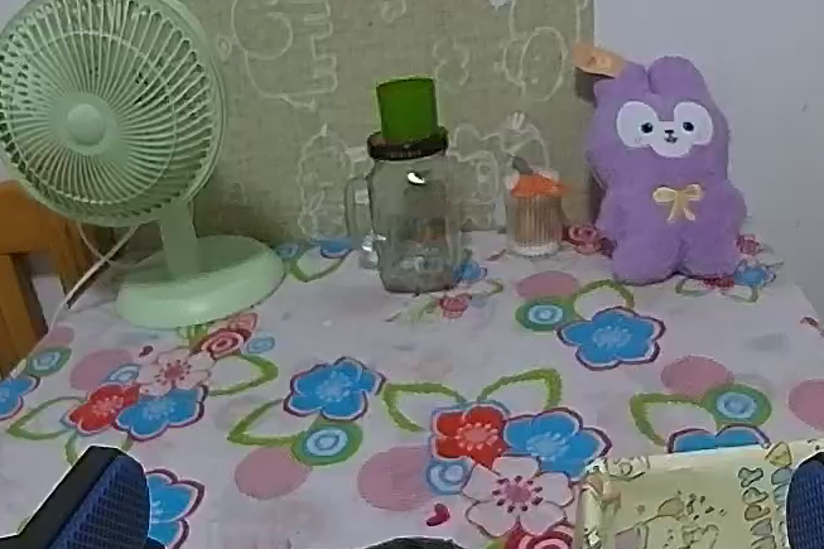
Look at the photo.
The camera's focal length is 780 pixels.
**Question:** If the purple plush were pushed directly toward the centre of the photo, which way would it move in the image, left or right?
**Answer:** Left.

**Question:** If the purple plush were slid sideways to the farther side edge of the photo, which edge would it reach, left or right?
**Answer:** Left.

